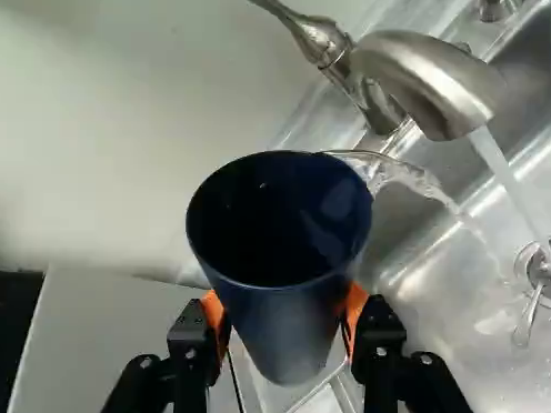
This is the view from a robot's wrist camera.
**Tell me if pixel column 188, row 121 is nearer to the camera than 210 mm.**
Nope

**Camera-to-spot at column 423, row 78 range? Give it in millimetres. Number only.**
175

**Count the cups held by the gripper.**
one

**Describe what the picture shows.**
A robotic gripper holds a dark blue cup beside a metal sink while water runs from the faucet.

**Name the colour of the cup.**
dark blue

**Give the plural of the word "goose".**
geese

